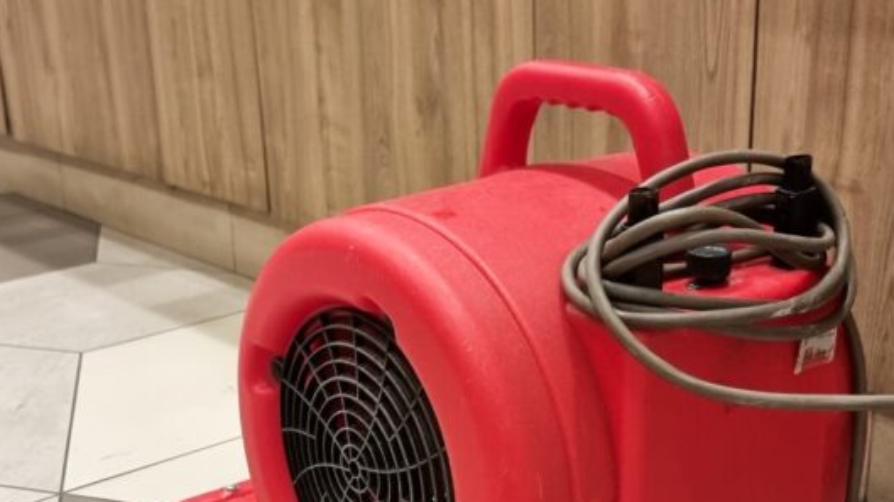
<question>Compute the depth of the handle grip in camera coordinates. I need it in m. Return JSON.</question>
<answer>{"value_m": 1.32}</answer>
<question>From this vantage point, how far off is the red plastic housing? I need it in m. Return JSON.</question>
<answer>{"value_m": 1.21}</answer>
